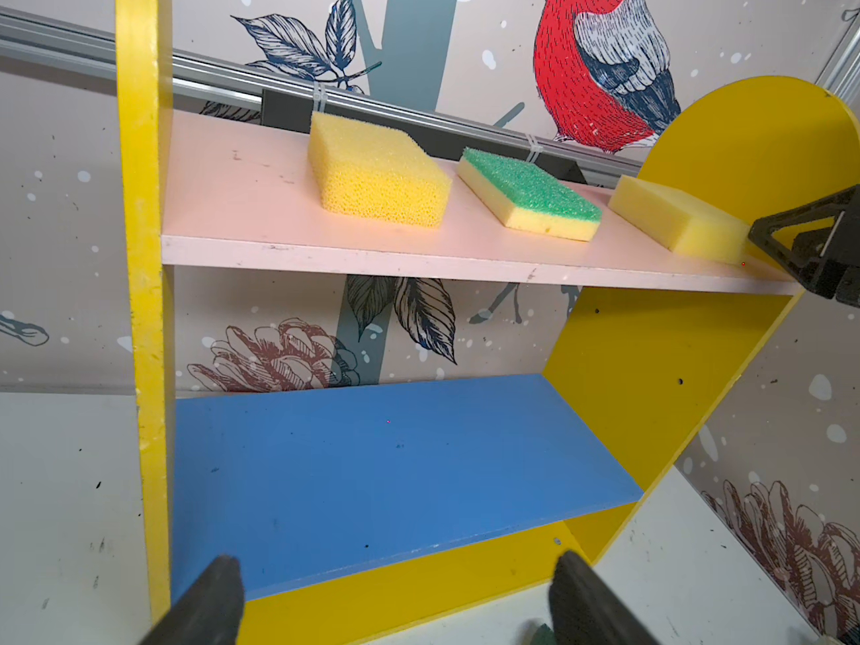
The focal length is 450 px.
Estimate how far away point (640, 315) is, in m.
0.518
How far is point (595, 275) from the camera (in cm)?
27.8
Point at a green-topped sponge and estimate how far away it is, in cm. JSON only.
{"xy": [521, 192], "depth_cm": 29.4}
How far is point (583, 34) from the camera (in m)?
0.575
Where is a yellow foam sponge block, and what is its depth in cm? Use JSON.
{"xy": [697, 231], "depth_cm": 35.1}
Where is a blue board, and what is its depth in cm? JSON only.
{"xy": [327, 484], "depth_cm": 42.2}
